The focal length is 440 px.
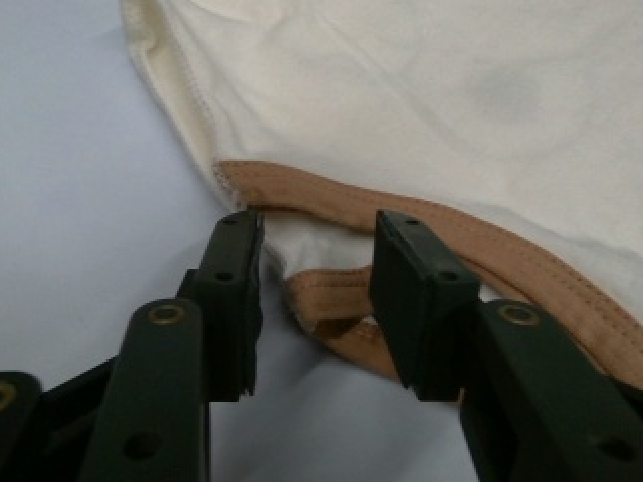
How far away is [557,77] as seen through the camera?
0.147m

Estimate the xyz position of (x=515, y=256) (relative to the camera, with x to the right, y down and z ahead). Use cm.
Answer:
(4.4, 0.3, 10.4)

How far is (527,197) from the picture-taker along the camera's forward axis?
12.8 cm

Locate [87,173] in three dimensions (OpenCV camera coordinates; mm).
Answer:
(-65, -19, 116)

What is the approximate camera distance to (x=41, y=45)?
0.131 metres

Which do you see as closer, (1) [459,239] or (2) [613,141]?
(1) [459,239]

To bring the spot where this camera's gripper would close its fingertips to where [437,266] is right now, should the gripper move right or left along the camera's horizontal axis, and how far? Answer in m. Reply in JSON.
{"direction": "right", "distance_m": 0.019}

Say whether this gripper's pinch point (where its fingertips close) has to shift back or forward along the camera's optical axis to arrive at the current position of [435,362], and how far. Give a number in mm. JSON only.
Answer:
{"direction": "back", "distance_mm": 39}

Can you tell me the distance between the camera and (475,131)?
0.444 ft

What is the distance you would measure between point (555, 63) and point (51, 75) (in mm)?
161

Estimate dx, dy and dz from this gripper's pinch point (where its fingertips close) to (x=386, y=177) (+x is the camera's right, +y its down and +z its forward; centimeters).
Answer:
(1.8, -2.5, 1.2)

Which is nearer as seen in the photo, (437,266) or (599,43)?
(437,266)

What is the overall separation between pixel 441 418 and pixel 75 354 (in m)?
0.086

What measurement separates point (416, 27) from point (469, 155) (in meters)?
0.052

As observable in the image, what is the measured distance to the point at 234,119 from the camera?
0.413ft

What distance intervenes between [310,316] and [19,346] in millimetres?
69

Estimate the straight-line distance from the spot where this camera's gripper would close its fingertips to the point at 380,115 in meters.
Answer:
0.053

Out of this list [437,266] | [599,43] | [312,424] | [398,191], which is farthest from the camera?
[599,43]

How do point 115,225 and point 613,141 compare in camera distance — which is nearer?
point 115,225

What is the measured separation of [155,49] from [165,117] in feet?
0.082

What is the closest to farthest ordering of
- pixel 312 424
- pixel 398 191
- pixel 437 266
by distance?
pixel 437 266, pixel 312 424, pixel 398 191

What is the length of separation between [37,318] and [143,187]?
4.2cm

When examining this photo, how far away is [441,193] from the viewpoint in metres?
0.126

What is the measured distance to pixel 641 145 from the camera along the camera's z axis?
140 mm

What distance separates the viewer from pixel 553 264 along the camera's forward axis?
0.104 meters

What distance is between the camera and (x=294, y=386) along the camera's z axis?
0.332 feet

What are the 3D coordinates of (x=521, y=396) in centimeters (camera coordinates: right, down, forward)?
(2.5, 2.0, 5.7)
